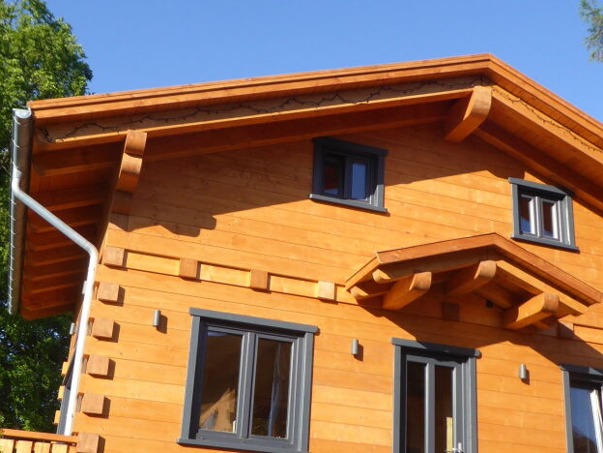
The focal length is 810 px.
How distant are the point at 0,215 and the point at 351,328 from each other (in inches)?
478

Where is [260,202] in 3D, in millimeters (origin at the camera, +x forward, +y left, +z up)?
(9607, 489, 278)

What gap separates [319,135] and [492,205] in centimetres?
266

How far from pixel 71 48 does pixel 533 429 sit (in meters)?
18.3

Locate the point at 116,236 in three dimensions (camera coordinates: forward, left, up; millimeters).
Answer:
(8686, 2003, -112)

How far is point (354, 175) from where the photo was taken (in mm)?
10422

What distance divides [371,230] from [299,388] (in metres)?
2.30

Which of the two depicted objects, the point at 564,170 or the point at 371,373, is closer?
the point at 371,373

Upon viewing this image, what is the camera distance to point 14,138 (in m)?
8.03

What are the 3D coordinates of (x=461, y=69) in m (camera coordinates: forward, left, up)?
(10.83, -2.11, 2.07)

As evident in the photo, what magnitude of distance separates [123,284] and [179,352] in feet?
3.11

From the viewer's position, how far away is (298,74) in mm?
9626

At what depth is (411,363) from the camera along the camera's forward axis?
381 inches

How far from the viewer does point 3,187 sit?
65.1ft

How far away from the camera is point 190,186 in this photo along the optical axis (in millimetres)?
9304

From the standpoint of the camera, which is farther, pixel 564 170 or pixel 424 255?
pixel 564 170

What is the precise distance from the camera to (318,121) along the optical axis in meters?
10.3

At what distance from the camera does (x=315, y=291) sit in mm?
9405

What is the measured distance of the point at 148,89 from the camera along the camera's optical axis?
28.6 feet

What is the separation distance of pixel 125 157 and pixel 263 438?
132 inches

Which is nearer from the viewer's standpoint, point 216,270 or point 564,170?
point 216,270
